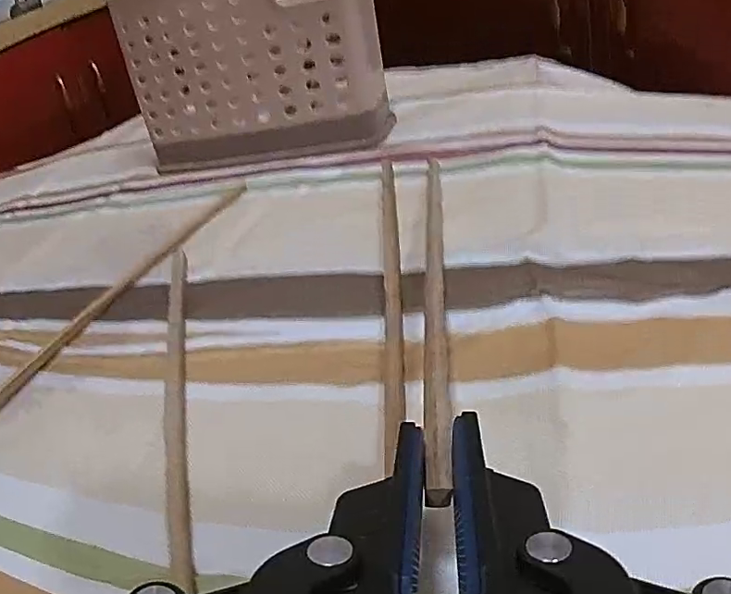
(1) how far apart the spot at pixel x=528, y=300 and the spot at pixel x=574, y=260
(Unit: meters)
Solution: 0.032m
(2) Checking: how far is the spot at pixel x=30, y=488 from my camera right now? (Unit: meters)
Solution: 0.179m
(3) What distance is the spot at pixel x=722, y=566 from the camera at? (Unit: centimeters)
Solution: 10.9cm
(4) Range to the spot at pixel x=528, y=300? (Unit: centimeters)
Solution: 20.5cm
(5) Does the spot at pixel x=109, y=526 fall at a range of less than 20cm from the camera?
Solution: yes
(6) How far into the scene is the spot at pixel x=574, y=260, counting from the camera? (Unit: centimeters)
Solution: 22.0cm
